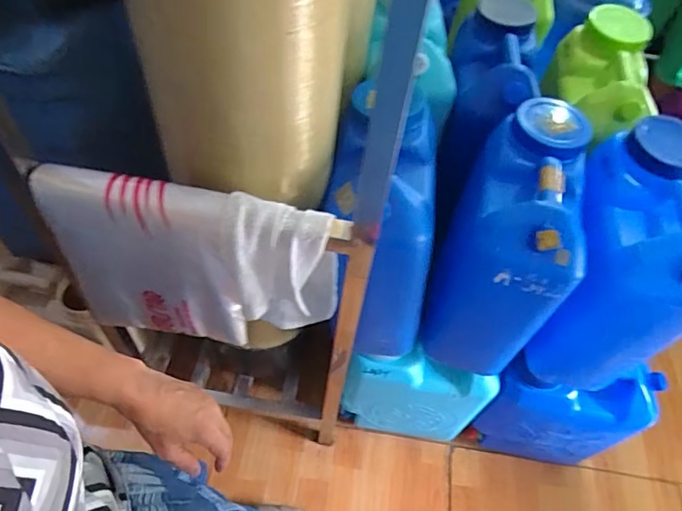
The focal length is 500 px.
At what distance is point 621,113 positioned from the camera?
36.45 inches

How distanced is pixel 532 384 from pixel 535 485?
1.537 ft

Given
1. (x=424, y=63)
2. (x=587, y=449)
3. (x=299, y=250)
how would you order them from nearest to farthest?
(x=299, y=250) < (x=424, y=63) < (x=587, y=449)

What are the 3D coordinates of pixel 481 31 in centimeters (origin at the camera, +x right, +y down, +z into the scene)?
(29.8, -47.3, 104.9)

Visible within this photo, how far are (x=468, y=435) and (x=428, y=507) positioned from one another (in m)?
0.212

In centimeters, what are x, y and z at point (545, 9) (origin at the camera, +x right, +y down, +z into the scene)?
(48.8, -58.6, 118.5)

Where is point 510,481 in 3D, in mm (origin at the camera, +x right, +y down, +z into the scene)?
(455, 607, 1334)

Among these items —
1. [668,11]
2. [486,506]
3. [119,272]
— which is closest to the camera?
[119,272]

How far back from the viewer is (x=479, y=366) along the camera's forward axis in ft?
3.181

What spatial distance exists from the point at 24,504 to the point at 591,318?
783 mm

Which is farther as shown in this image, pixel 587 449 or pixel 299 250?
pixel 587 449

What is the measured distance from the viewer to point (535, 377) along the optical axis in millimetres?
1016

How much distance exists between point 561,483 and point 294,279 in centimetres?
113.3

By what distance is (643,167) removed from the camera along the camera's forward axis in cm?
80.0

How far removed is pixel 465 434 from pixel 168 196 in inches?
41.79

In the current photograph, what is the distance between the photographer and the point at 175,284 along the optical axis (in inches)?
26.71

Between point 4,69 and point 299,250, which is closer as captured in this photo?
point 299,250

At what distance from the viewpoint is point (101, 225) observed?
24.83 inches

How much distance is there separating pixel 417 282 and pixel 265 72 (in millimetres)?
398

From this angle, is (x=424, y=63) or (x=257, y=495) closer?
(x=424, y=63)

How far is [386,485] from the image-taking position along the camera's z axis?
1313 mm

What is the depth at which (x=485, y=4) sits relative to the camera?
3.253 feet

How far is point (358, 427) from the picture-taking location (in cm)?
138.5
